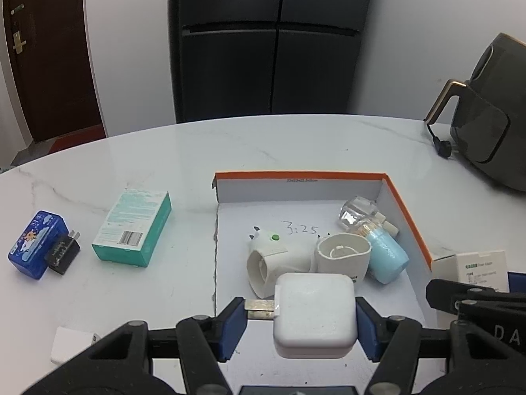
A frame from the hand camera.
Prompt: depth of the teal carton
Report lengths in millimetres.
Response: 293 millimeters

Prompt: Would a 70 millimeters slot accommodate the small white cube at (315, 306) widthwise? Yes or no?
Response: Yes

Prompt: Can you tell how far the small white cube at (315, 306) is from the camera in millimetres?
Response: 135 millimeters

